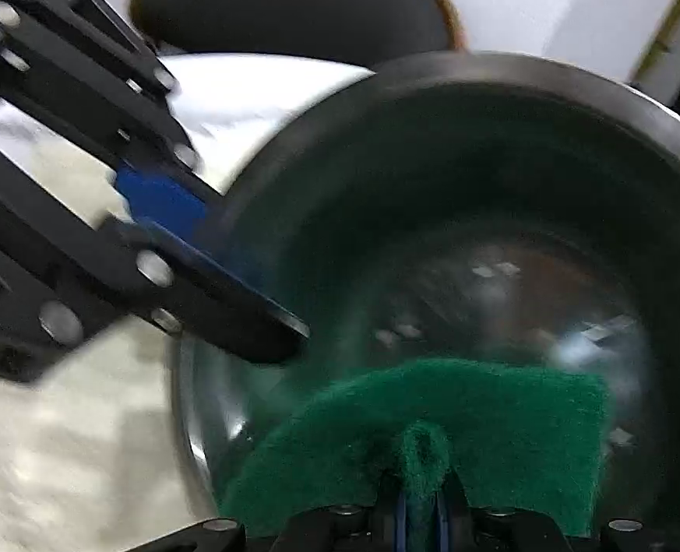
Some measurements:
Input: Is pixel (424,12) nearer the camera than pixel (487,392), or is it the reverse?
Output: pixel (487,392)
Input: Of pixel (593,406) and pixel (509,2), which sits deeper in the scene?
Output: pixel (509,2)
Input: How far back from the lens is pixel (570,2) in cm? Round it. Leave out the unit.
Output: 50
Input: What is the depth value of pixel (305,45) in cm? Round it. Leave out the unit.
Output: 58
Input: How much distance lies between pixel (424,12) and pixel (509,2), point to point in cm? Round it. Leave out the unit.
Output: 10
Input: how far is it pixel (593,406) to pixel (570,2)
Report lengths in cm. Round it. Leave out the unit.
Output: 52
Input: Is pixel (319,40) more than 73cm from where the picture was taken? Write 1 for yes and 0 for no.
Output: 0
Input: Between pixel (305,45) and pixel (487,392), how far is it in cm? Round it. Leave out the unit.
Output: 53
